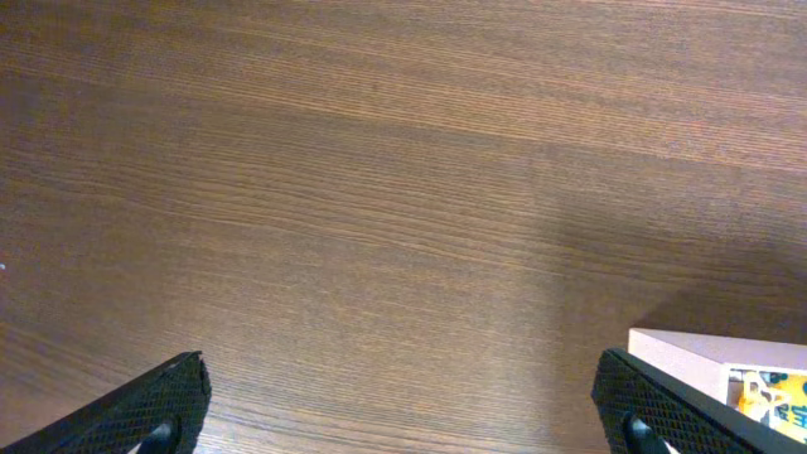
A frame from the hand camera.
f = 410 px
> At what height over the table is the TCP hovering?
The drop is 0.240 m.
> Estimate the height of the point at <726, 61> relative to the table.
Its height is 0.000 m.
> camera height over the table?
It's 0.337 m up.
